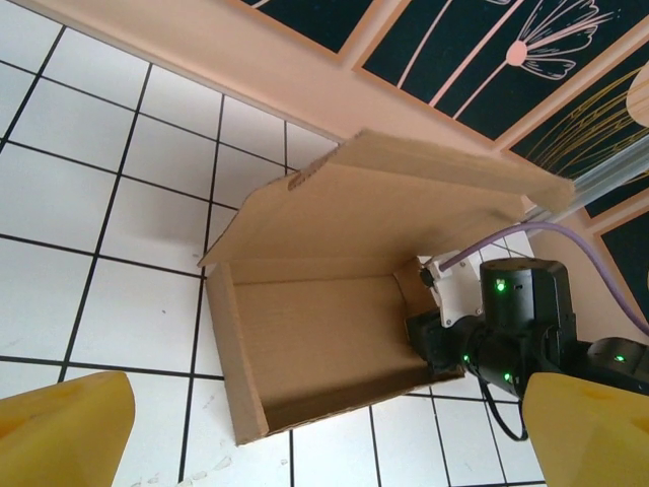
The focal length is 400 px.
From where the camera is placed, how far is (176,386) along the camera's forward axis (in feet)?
1.14

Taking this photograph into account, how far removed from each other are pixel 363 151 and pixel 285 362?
24.4cm

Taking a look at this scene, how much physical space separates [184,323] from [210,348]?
3.5 centimetres

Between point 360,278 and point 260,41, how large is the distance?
35.5cm

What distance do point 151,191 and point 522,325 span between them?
390mm

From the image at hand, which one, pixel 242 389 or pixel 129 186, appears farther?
pixel 129 186

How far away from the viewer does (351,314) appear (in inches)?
19.31

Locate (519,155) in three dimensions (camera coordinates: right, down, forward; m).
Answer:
(0.384, -0.175, 0.777)

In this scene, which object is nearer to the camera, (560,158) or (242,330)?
(242,330)

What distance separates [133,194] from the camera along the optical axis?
41.7 cm

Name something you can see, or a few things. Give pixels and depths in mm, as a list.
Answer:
- open tray [325,335]: 454 mm

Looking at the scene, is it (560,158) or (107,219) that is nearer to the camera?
(107,219)

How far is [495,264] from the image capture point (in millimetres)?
373

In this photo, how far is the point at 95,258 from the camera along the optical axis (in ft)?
1.20

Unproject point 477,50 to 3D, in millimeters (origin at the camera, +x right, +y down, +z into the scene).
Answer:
(228, -289, 588)

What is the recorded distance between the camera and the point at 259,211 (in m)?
0.30

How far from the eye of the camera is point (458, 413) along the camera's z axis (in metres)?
0.51

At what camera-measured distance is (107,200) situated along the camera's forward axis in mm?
399
